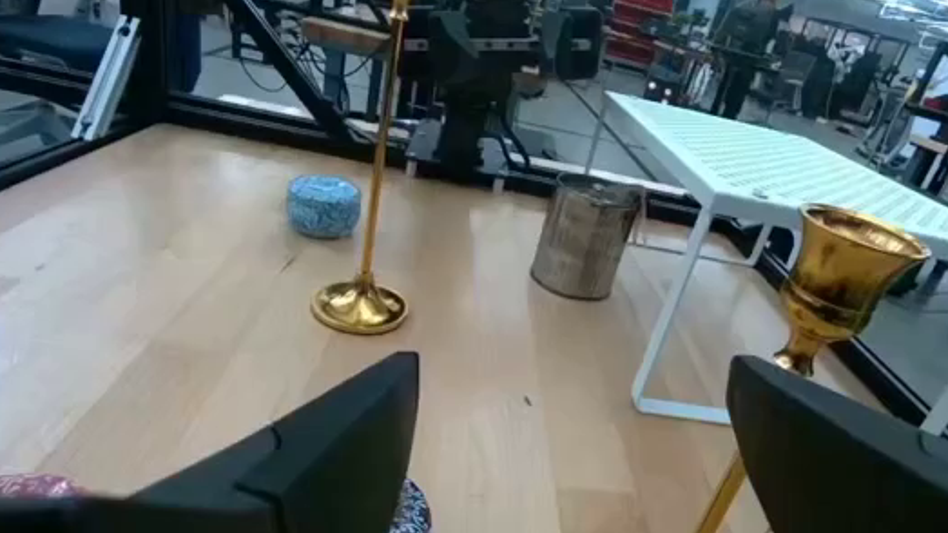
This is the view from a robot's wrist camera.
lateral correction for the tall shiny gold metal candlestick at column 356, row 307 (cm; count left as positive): 12.6
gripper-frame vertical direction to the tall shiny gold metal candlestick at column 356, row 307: down
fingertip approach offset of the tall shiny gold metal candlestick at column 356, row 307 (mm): 274
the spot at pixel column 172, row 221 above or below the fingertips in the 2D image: above
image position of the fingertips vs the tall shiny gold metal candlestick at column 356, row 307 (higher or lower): lower
